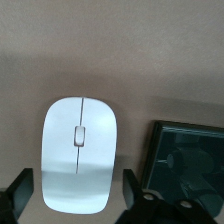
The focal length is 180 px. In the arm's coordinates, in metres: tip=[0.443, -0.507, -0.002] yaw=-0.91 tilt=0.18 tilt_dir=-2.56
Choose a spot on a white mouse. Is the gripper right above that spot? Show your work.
White mouse: pixel (79, 159)
Where the gripper would land: (77, 182)
Offset right in the image: about 0.003 m
Offset up in the image: about 0.037 m
Image right, in the arm's axes = (cos(yaw), sin(yaw)) = (cos(-0.91), sin(-0.91)) = (0.614, -0.790)
Image up, in the arm's axes = (-sin(yaw), cos(yaw)) = (0.790, 0.614)
Move = offset right * image right + offset up * image up = 0.003 * (0.614, -0.790) + 0.037 * (0.790, 0.614) = (0.031, 0.020) m
New position = tip + move = (0.443, -0.507) + (0.031, 0.020) = (0.474, -0.487) m
Distance to move = sqrt(0.031^2 + 0.020^2) = 0.037 m
Lined up (within 0.02 m)? 0.037 >= 0.02, so no
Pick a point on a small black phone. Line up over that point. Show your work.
Small black phone: pixel (190, 163)
Where the gripper would land: (77, 182)
Offset right in the image: about 0.093 m
Offset up in the image: about 0.025 m
Image right, in the arm's axes = (cos(yaw), sin(yaw)) = (cos(-0.91), sin(-0.91)) = (0.614, -0.790)
Image up, in the arm's axes = (-sin(yaw), cos(yaw)) = (0.790, 0.614)
Move = offset right * image right + offset up * image up = 0.093 * (0.614, -0.790) + 0.025 * (0.790, 0.614) = (0.077, -0.058) m
New position = tip + move = (0.443, -0.507) + (0.077, -0.058) = (0.520, -0.565) m
Distance to move = sqrt(0.077^2 + (-0.058)^2) = 0.096 m
Lined up to begin with (within 0.02 m)? 0.096 >= 0.02, so no
